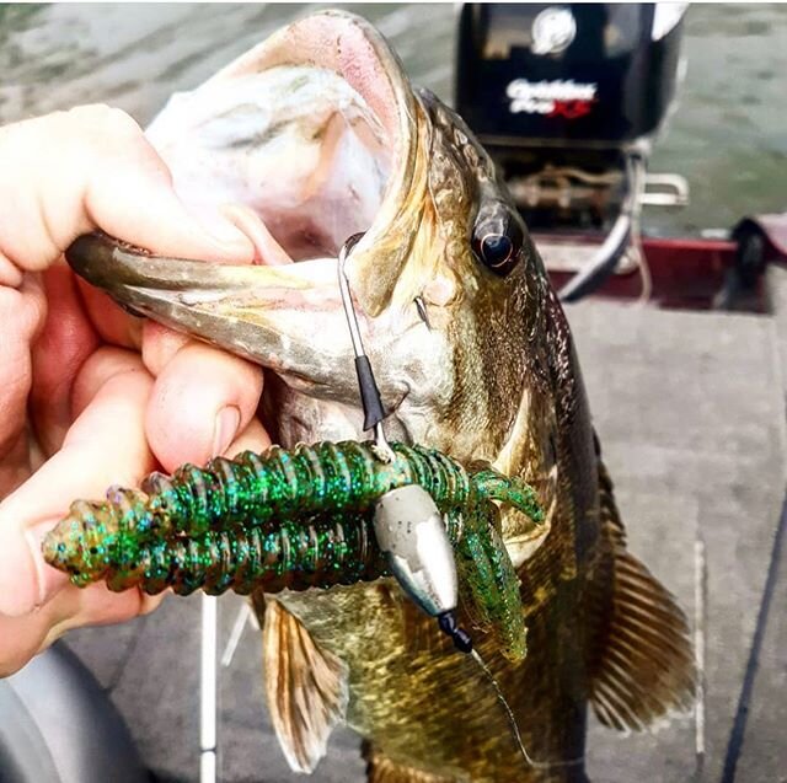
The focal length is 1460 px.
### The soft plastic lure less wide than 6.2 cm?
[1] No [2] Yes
[2] Yes

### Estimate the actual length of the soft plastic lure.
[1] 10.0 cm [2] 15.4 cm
[1] 10.0 cm

